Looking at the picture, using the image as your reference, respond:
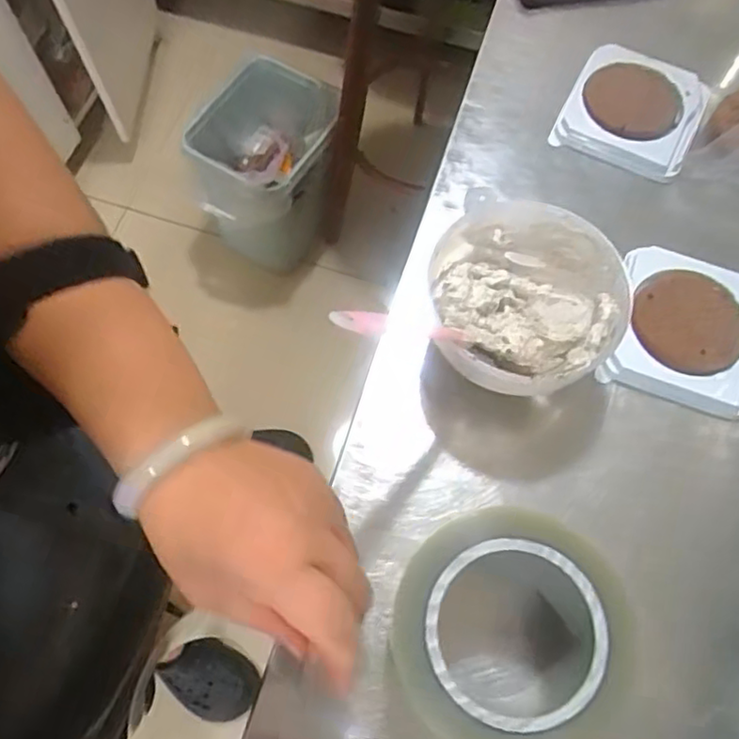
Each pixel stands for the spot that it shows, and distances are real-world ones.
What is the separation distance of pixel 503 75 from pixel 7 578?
1.719ft

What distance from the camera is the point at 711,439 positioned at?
0.444m

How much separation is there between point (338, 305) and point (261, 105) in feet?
1.486

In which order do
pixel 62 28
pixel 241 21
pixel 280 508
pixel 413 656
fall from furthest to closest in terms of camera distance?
1. pixel 241 21
2. pixel 62 28
3. pixel 413 656
4. pixel 280 508

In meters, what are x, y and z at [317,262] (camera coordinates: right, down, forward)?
(-0.118, -0.241, 1.483)

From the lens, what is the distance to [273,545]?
9.90 inches

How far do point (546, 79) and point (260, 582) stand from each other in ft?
1.607

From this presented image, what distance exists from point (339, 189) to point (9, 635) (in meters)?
1.208

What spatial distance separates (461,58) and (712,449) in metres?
1.333

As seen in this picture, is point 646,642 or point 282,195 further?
point 282,195

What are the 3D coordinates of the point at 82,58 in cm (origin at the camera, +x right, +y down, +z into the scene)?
(-60.4, -65.3, 137.8)

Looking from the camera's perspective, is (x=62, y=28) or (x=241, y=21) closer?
(x=62, y=28)

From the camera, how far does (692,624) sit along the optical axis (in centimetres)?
41.0

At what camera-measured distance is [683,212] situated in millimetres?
515

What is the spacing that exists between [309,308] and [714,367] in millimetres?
1149

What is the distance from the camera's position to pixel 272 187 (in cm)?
114.8

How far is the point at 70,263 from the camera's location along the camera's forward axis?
0.278m

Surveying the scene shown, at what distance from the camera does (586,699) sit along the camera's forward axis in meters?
0.313

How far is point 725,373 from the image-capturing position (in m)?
0.444

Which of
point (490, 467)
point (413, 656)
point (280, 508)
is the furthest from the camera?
point (490, 467)

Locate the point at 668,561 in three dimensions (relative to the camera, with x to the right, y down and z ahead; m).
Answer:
(0.193, 0.124, 0.422)

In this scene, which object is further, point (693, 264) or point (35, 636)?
point (693, 264)

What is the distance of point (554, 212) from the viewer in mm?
426
